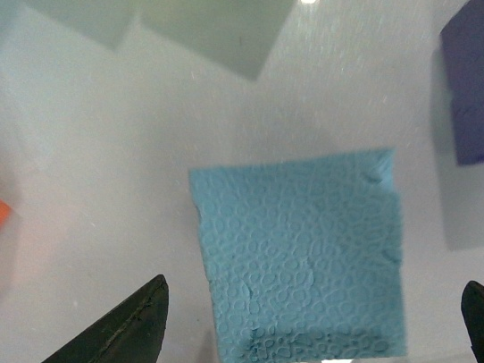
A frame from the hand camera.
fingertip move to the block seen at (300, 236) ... 0.4 cm left, 0.9 cm up, 1.5 cm forward.
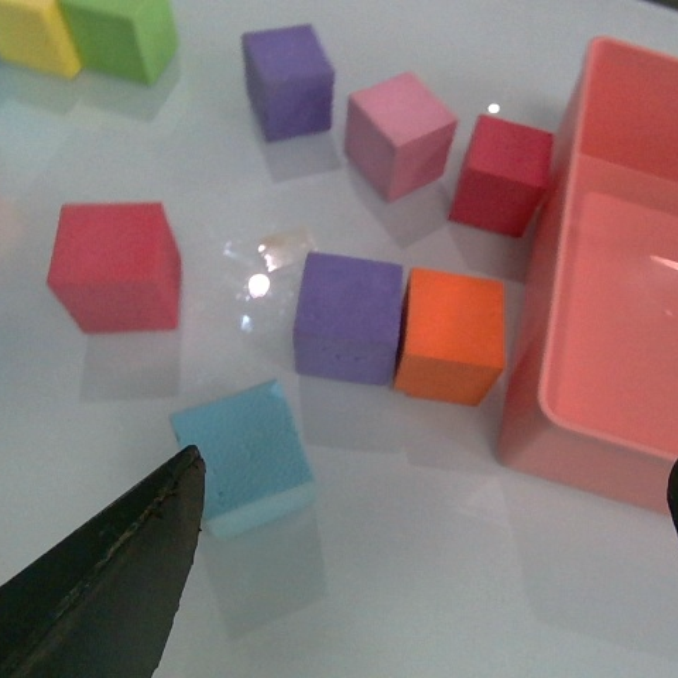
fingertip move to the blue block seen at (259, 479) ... 7.3 cm left, 12.5 cm down, 13.0 cm forward.
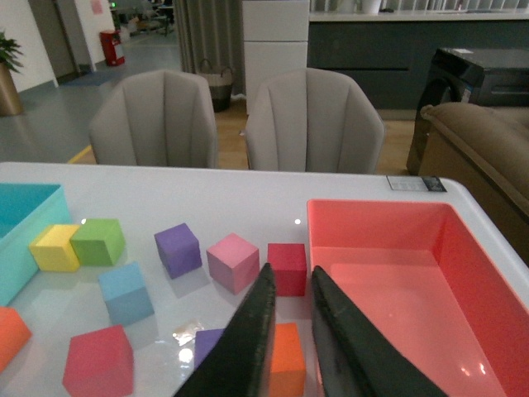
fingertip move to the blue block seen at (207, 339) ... 7.9 cm left, 27.6 cm down, 18.7 cm forward.
